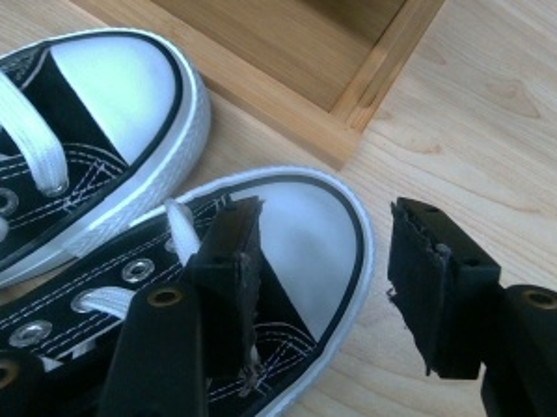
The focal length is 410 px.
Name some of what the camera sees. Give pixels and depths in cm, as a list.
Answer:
- white toe cap (302, 209): 18.6 cm

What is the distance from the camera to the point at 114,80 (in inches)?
5.95

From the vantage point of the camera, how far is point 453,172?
0.22 meters

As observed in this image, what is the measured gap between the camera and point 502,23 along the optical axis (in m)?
0.27

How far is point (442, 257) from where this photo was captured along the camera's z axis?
7.6 cm

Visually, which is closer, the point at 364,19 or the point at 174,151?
the point at 174,151

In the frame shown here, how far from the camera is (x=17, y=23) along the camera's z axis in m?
0.21

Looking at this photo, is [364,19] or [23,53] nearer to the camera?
[23,53]

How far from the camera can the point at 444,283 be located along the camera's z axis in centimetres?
7.4

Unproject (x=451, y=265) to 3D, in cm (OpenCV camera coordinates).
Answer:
(3.2, 1.1, 7.4)

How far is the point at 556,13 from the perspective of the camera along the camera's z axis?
280mm

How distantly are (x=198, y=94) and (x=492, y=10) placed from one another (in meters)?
0.22

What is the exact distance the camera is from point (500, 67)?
0.832 feet

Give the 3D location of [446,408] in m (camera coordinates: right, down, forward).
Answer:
(0.076, 0.091, 0.180)

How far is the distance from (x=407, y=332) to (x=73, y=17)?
0.23 metres

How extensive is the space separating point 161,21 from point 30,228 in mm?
130

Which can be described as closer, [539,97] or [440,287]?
[440,287]

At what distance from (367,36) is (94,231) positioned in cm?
18.3
